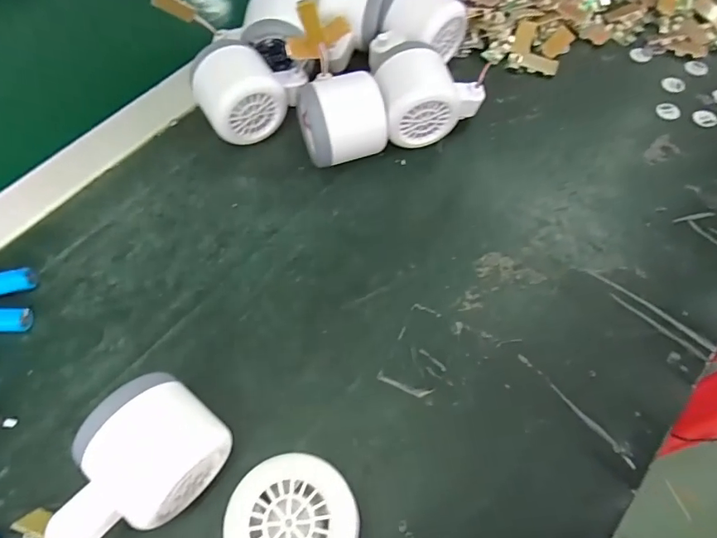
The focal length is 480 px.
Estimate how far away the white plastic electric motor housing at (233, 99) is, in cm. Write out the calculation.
Opposite edges: (205, 48), (269, 136)
True span ≈ 8.2 cm
Apparent span = √((269 - 205)² + (136 - 48)²) = 109 px
Depth = focal length · true span / apparent span = 480 · 8.2 / 109 = 36.1 cm
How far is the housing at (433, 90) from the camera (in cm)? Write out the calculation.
Opposite edges: (381, 95), (486, 95)
True span ≈ 7.8 cm
Apparent span = 486 - 381 = 105 px
Depth = focal length · true span / apparent span = 480 · 7.8 / 105 = 35.7 cm
